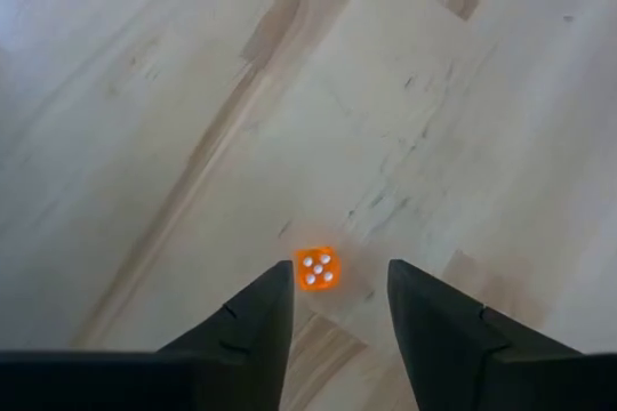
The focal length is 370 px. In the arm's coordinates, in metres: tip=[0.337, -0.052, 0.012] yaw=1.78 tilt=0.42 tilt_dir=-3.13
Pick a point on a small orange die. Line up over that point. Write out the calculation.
Small orange die: pixel (315, 260)
Spot straight below the gripper: (336, 267)
Error right in the image ≈ -0.007 m
Error up in the image ≈ 0.001 m
Image right, in the arm's axes = (cos(yaw), sin(yaw)) = (cos(1.78), sin(1.78)) = (-0.208, 0.978)
Image up, in the arm's axes = (-sin(yaw), cos(yaw)) = (-0.978, -0.208)
Move = error right × image right + error up × image up = -0.007 × (-0.208, 0.978) + 0.001 × (-0.978, -0.208) = (0.000, -0.007) m
Target = tip + move = (0.337, -0.052) + (0.000, -0.007) = (0.337, -0.059) m
Distance to move = √(0.000² + (-0.007)²) = 0.007 m
Lined up before moving (within 0.02 m)? 0.007 < 0.02, so yes
